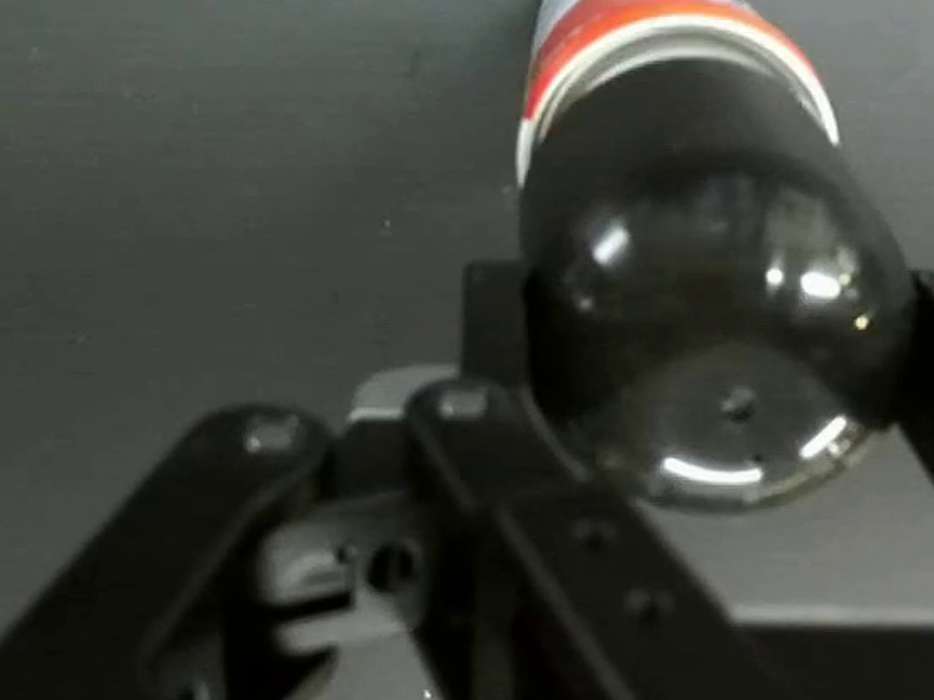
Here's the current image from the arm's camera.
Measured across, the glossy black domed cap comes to 4.8 centimetres.
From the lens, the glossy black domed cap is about 14.7 centimetres away.
